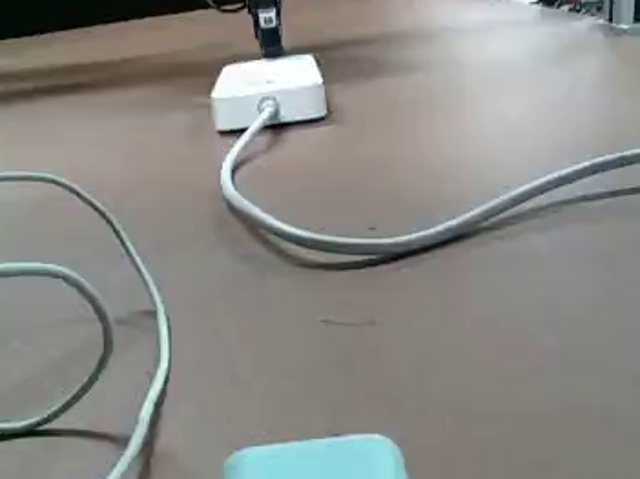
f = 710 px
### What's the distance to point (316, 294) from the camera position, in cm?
27.8 cm

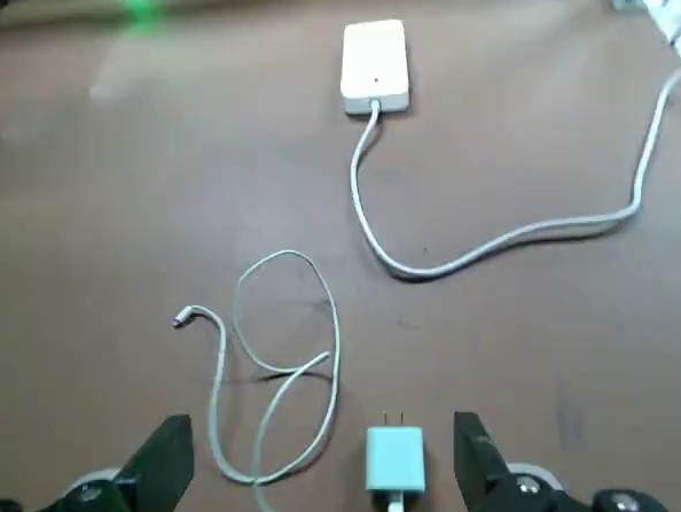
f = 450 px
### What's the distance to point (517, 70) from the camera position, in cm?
60.0 cm

